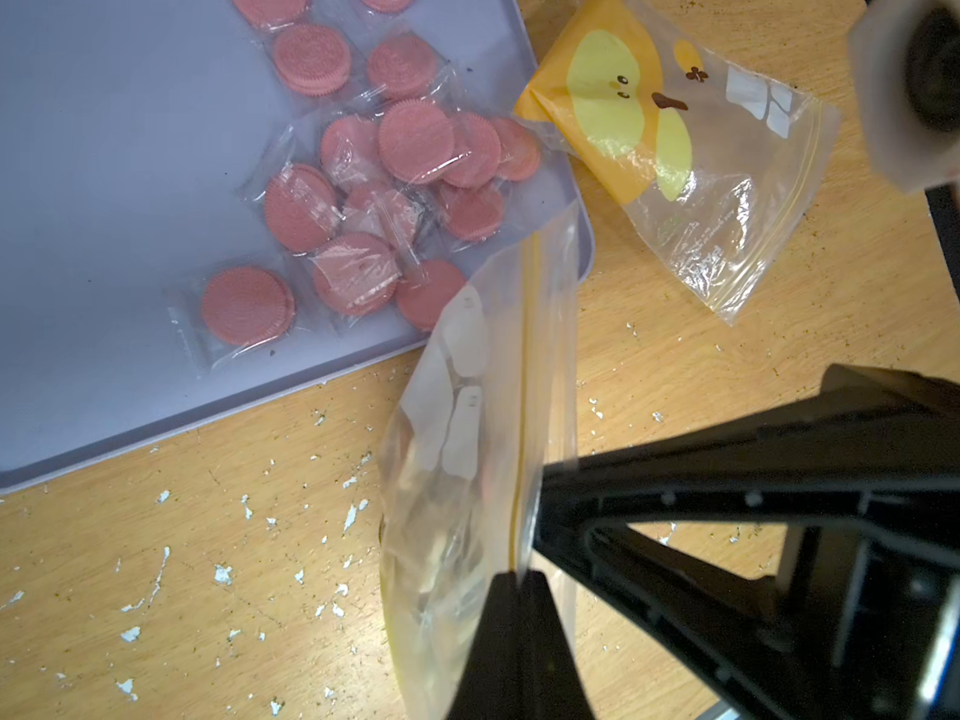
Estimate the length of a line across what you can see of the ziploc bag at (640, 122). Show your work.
Actual size ≈ 19.7 cm
Opposite edges: (544, 58), (795, 225)
Size in pixels = √((795 − 544)² + (225 − 58)²) = 301 px
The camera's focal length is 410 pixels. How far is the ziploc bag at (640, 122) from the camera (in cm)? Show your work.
Depth = focal length × actual size ÷ size in pixels = 410 × 19.7 ÷ 301 = 26.8 cm
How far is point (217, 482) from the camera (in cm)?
23.5
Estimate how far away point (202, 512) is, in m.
0.233
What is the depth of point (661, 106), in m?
0.243
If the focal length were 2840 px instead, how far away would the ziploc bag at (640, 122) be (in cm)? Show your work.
Depth = focal length × actual size ÷ size in pixels = 2840 × 19.7 ÷ 301 = 185.9 cm
